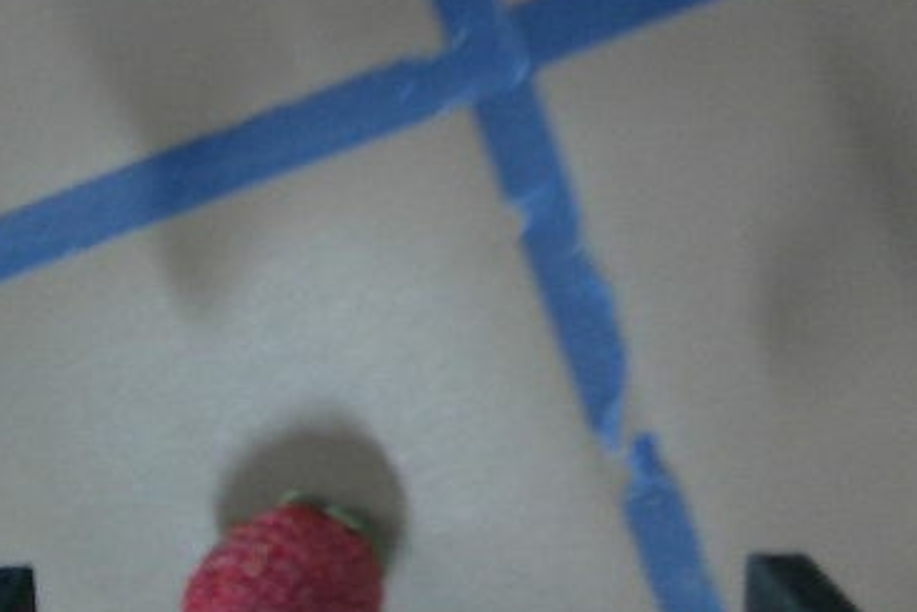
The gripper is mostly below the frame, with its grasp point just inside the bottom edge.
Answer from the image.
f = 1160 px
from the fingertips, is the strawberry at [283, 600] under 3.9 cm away Yes.
